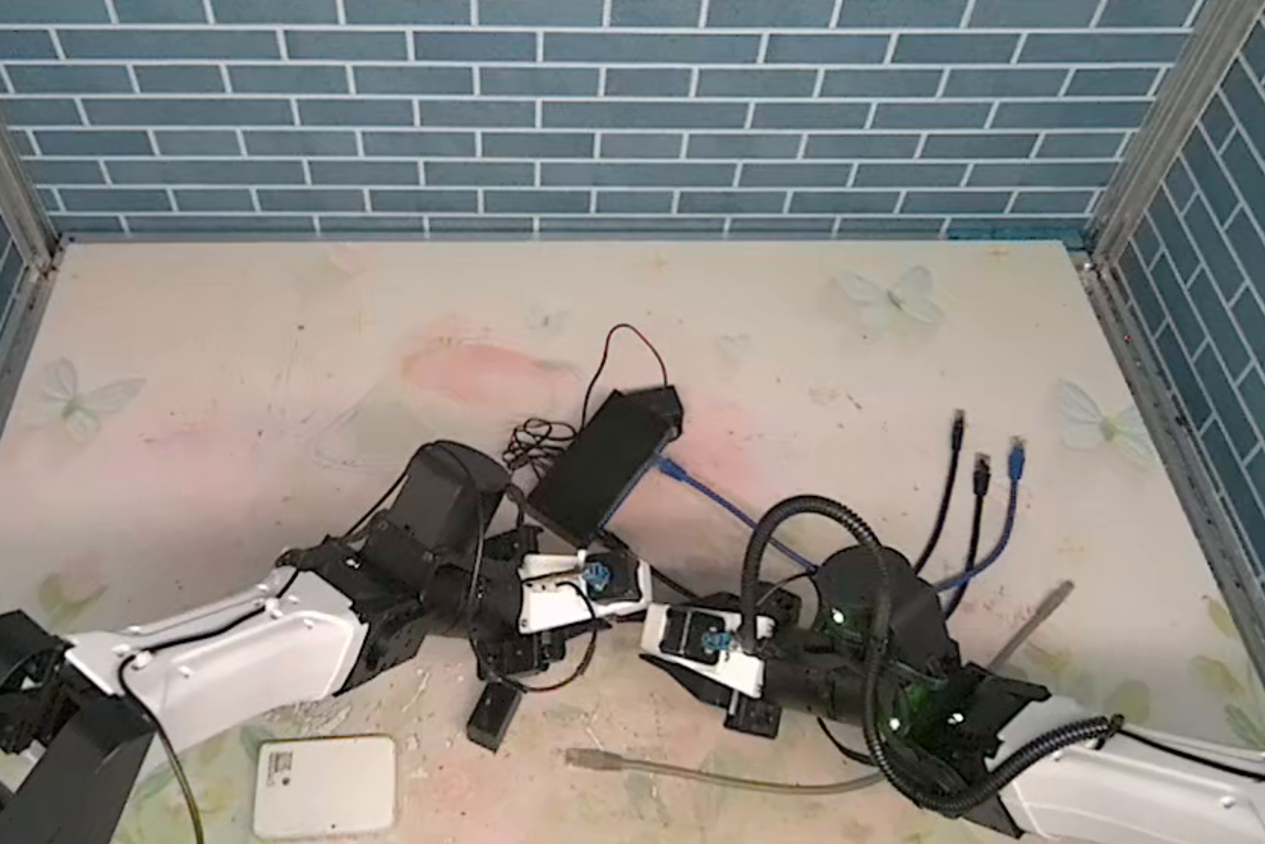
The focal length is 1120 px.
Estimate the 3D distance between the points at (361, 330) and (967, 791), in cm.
73.0
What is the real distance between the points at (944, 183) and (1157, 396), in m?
0.313
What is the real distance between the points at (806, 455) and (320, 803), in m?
0.537
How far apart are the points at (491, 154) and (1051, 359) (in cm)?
61.6
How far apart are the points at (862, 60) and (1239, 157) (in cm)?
36.1
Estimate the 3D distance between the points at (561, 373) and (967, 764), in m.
0.577
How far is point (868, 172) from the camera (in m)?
1.212
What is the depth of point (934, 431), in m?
1.089
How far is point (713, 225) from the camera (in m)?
1.279
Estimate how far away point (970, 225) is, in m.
1.277
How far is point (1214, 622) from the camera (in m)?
0.960
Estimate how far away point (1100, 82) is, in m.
1.127
